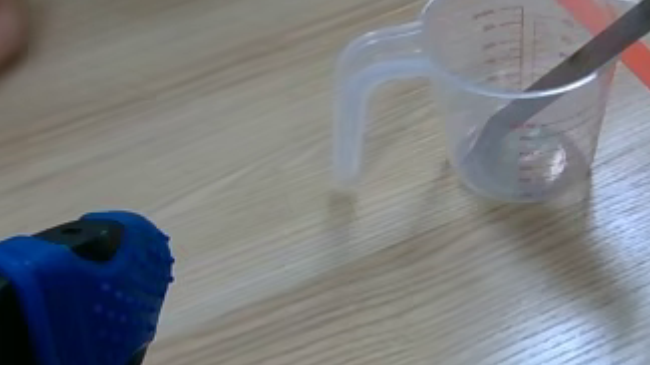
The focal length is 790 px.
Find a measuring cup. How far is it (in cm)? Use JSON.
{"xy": [500, 25], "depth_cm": 39.0}
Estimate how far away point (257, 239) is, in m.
0.398
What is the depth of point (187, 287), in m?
0.383
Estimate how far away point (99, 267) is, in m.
0.094
